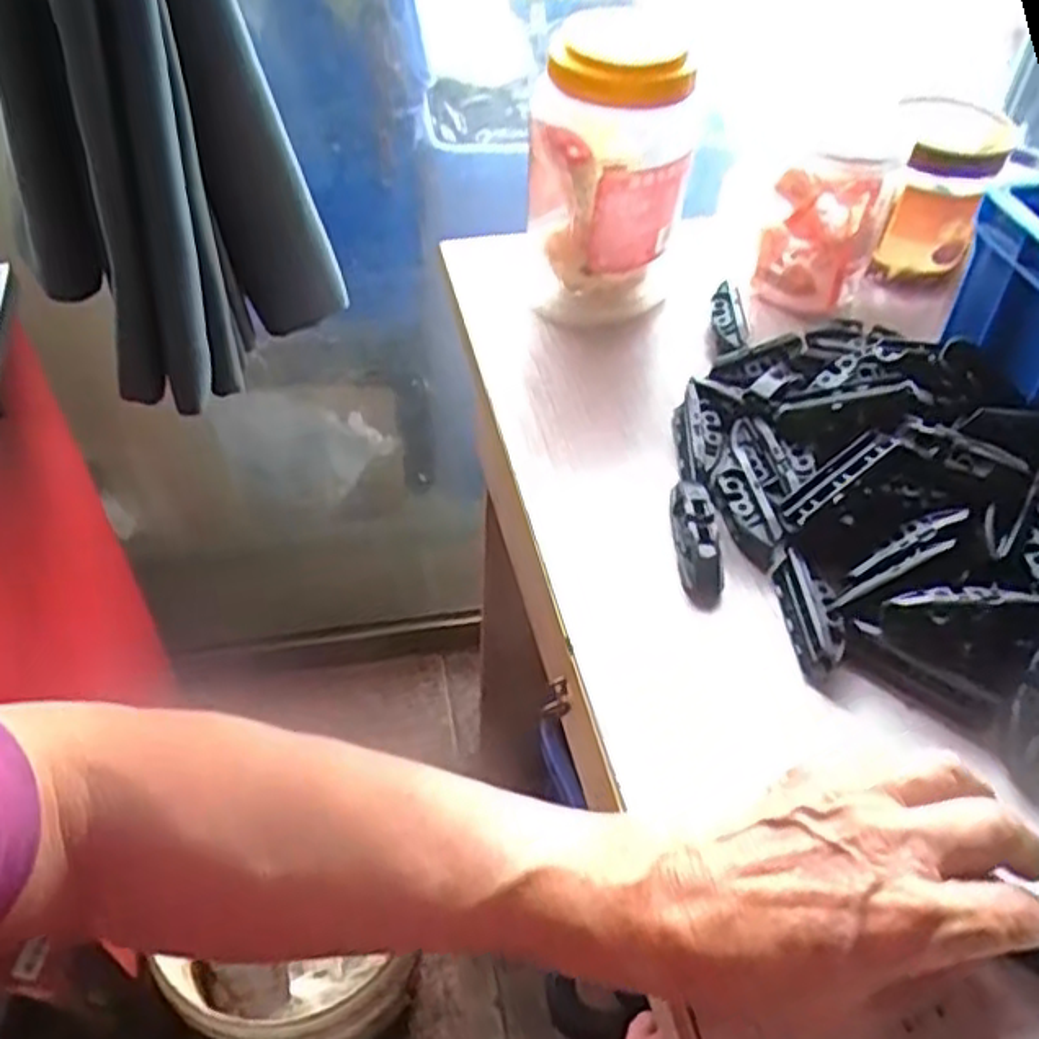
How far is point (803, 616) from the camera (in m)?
0.429
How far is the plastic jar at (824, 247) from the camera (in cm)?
60.2
